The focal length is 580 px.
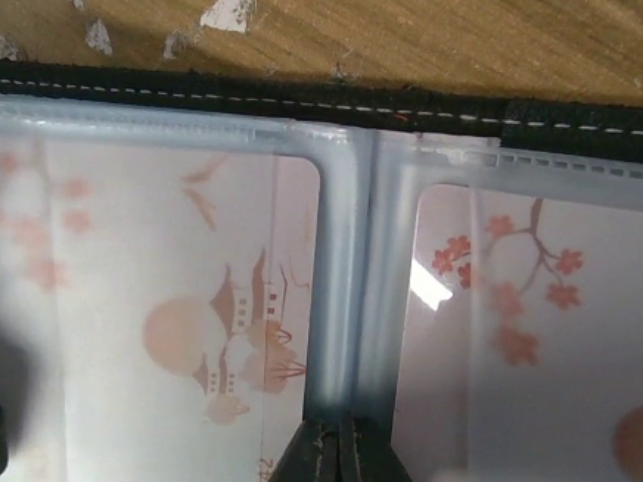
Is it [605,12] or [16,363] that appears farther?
[16,363]

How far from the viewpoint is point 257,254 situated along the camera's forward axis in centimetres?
8.5

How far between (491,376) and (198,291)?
0.044m

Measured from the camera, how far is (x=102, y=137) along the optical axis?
0.085 meters

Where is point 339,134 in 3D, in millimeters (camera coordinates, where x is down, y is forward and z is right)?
(-15, 81, 3)

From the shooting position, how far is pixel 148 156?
85 mm

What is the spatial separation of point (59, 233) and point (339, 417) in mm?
51

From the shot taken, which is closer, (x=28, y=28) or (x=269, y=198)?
(x=269, y=198)

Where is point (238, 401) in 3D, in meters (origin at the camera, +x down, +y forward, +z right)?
(0.025, 0.090, -0.013)

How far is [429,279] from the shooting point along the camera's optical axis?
79mm

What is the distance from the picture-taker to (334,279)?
0.276 feet

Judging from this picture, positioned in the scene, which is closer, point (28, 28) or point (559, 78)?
point (559, 78)

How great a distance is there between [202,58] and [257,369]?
0.050 m

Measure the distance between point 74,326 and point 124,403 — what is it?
0.015m

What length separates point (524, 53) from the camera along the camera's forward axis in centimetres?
7.6

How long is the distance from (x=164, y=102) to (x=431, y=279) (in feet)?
0.169

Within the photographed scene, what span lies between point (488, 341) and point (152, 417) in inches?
2.15

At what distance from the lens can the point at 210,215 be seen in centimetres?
8.5

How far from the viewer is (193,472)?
94mm

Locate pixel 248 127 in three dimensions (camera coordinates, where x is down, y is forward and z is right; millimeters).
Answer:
(-16, 83, -10)

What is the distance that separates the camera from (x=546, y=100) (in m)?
0.076
